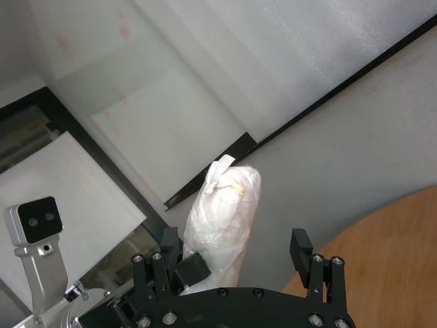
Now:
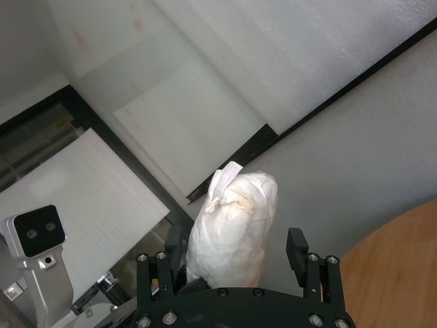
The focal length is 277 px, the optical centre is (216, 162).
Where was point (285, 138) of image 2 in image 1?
[263, 146]
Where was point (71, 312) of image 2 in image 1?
[64, 299]
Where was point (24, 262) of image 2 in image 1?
[24, 248]
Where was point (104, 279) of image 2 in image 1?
[73, 290]
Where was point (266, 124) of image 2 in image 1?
[246, 132]
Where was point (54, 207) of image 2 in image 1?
[53, 198]
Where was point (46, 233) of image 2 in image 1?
[46, 222]
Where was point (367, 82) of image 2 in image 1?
[337, 97]
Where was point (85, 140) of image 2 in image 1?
[60, 143]
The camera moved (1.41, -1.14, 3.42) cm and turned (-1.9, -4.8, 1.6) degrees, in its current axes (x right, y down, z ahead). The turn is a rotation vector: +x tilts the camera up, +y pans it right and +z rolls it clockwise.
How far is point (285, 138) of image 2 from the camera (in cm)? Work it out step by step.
Match in image 1: (263, 146)
Lens distortion: small
Corrected for the turn = (263, 146) rotated by (1.9, 4.8, -1.6) degrees = (287, 135)
Parallax in y = 135 - 138 = -3 px, too small to triangulate
Depth ≈ 72.4 cm
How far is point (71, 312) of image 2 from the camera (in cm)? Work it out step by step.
Match in image 1: (64, 299)
Lens distortion: small
Corrected for the turn = (64, 299) rotated by (1.9, 4.8, -1.6) degrees = (98, 286)
Parallax in x = 98 - 71 = 27 px
Pixels from centre = 98 - 216 = -118 px
Depth = (focal length * move right - pixels from centre * move ahead) / parallax = (277 * 1.41 - (-118) * 3.42) / 27 = (390.57 - (-403.56)) / 27 = 794.13 / 27 = 29.4 cm
